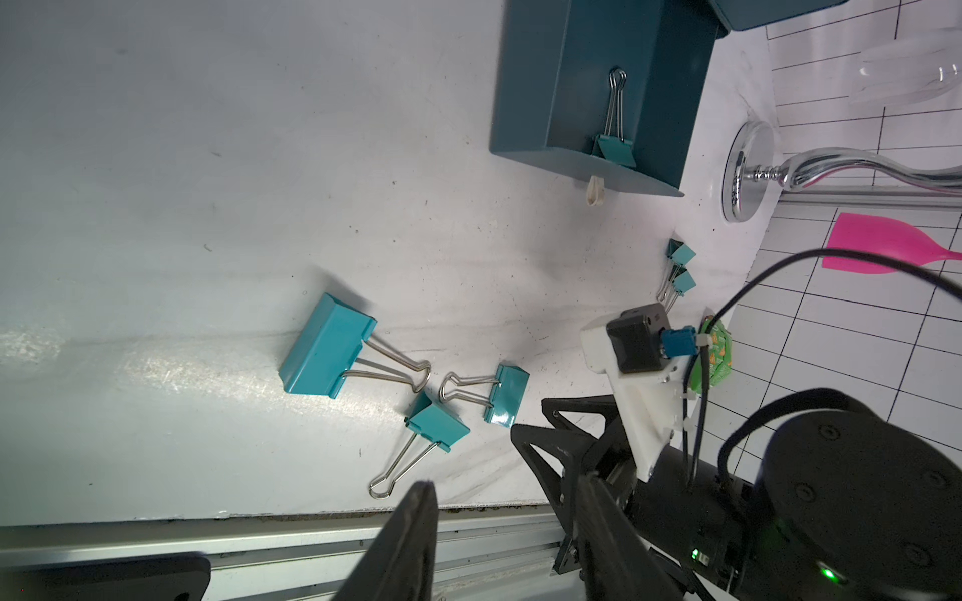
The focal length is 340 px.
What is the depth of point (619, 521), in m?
0.072
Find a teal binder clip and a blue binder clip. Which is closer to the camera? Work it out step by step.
Teal binder clip: at (432, 422), depth ≈ 26.0 cm
Blue binder clip: at (509, 380), depth ≈ 31.0 cm
Compare the depths: 26.0 < 31.0
Answer: teal binder clip
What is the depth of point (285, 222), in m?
0.180
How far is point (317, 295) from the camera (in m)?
0.199
